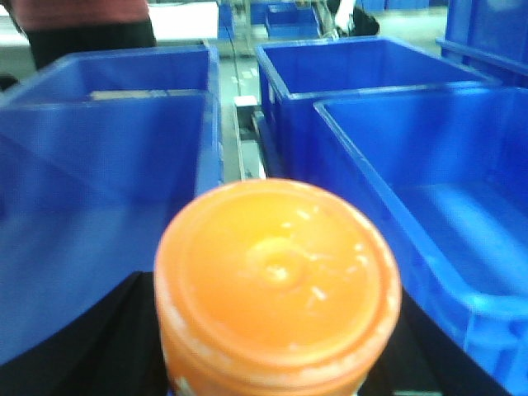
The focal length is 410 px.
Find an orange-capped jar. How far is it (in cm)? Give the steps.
Pixel: (276, 271)
Edges: (155, 287), (401, 287)
Size in pixels = 401 − 155 = 246 px
Actual size ≈ 4.9 cm
Depth = focal length × actual size ÷ size in pixels = 410 × 4.9 ÷ 246 = 8.2 cm
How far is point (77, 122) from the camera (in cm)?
58.3
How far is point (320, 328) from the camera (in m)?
0.074
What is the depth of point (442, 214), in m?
0.613
